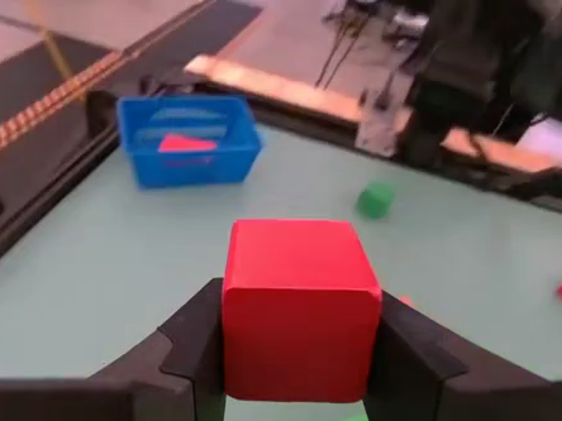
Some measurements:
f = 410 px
The distance between the lens and the red block seen at column 301, row 297 is 7.9 cm.
The red block seen at column 301, row 297 has a width of 3.1 cm.
